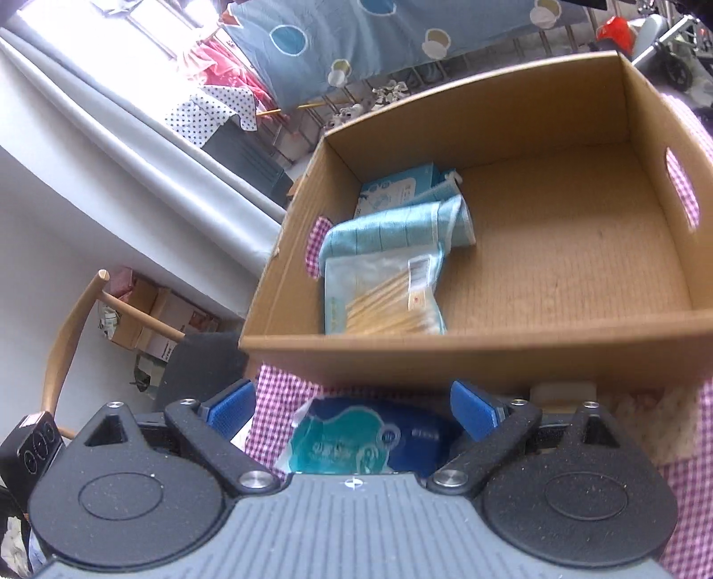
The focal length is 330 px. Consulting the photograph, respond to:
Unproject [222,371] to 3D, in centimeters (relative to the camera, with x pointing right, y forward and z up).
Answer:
(-23.6, 55.9, -12.1)

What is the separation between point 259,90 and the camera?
167.3 cm

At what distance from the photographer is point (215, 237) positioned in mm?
1089

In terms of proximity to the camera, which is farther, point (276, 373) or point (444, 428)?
point (276, 373)

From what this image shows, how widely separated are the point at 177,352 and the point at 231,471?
768mm

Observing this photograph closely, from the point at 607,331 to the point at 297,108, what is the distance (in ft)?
6.76

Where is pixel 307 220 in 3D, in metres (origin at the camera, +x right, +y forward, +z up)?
(-0.050, 0.352, 0.090)

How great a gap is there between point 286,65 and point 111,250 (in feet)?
4.31

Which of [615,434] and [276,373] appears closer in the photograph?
[615,434]

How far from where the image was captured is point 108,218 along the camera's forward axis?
868 millimetres

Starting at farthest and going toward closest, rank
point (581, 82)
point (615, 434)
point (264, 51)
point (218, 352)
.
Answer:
point (264, 51) → point (218, 352) → point (581, 82) → point (615, 434)

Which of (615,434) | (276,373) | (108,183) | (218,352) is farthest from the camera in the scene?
(108,183)

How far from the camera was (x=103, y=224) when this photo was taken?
85.6 cm

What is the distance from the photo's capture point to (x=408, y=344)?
17.3 cm

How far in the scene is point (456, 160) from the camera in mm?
355

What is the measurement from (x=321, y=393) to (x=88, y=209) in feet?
3.42

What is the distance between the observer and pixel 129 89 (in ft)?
4.29

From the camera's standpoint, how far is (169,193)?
0.94m

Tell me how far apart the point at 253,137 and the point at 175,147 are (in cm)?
52.5

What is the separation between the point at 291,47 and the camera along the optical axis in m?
1.35

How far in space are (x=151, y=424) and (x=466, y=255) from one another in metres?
0.30

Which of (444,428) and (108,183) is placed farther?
(108,183)

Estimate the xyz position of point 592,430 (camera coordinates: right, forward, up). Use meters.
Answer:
(0.072, 0.076, -0.038)
